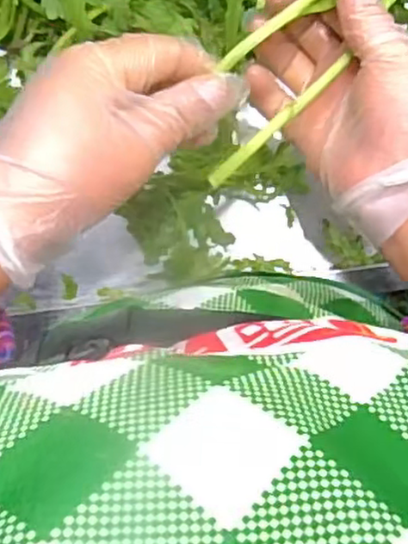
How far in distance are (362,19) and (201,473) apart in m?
0.21

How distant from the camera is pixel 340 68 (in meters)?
0.32

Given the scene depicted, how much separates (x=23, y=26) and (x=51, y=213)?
8.59 inches

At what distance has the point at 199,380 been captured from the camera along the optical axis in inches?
7.86

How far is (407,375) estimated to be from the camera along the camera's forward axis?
20.9cm

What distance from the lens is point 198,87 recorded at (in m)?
0.31

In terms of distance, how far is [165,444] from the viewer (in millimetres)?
181

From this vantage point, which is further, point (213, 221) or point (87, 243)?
point (87, 243)

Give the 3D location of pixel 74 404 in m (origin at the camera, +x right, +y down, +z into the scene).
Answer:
(-0.036, 0.037, 0.199)

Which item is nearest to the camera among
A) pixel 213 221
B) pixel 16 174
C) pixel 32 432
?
pixel 32 432

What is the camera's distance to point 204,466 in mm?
177

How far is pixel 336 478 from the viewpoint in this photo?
6.66 inches

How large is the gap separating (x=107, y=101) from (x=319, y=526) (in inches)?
7.37

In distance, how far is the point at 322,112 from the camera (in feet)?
1.10

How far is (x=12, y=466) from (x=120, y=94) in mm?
161

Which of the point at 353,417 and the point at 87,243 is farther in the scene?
the point at 87,243

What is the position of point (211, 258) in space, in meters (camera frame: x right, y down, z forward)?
(0.005, -0.009, 0.461)

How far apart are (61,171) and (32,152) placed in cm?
1.4

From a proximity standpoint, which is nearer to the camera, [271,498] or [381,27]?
[271,498]

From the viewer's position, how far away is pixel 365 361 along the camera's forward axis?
216 millimetres

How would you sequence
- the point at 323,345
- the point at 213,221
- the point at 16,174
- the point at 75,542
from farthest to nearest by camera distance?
the point at 213,221 > the point at 16,174 > the point at 323,345 > the point at 75,542

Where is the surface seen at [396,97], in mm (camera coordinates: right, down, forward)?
(83, -76, 287)

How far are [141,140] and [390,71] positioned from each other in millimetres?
112
